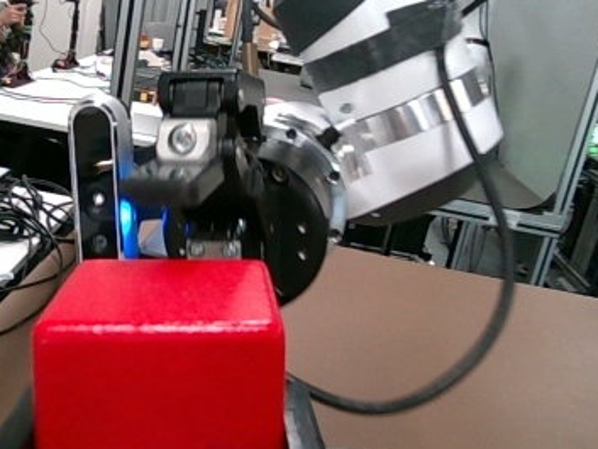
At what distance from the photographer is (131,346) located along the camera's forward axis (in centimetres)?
12.8

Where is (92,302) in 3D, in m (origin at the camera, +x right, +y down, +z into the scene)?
(-0.044, 0.017, 0.137)

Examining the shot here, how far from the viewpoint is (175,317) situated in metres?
0.133

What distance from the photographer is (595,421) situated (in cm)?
97.3

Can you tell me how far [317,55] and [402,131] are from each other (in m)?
0.066

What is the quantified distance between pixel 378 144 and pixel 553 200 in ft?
7.193

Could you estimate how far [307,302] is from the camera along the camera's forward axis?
3.665ft

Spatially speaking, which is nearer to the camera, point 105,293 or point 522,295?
point 105,293

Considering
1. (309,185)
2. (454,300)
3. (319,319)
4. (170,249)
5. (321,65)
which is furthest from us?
(454,300)

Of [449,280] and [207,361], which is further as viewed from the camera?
[449,280]

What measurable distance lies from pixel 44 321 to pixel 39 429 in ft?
0.072

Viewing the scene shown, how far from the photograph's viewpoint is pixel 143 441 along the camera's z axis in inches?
5.23

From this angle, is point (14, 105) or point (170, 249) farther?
point (14, 105)

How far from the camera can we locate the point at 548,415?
3.139ft

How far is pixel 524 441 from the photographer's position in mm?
884

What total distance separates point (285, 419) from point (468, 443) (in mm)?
767

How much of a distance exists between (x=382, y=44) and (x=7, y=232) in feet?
2.965

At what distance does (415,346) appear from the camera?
1.061 metres

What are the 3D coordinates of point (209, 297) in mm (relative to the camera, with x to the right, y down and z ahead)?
(-20, 16, 145)

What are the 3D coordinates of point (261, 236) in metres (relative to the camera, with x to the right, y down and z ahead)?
(-0.020, 0.006, 0.345)

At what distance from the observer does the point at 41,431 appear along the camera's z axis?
0.129m

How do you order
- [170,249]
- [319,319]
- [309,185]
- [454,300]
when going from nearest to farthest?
[170,249], [309,185], [319,319], [454,300]

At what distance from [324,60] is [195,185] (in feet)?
0.490
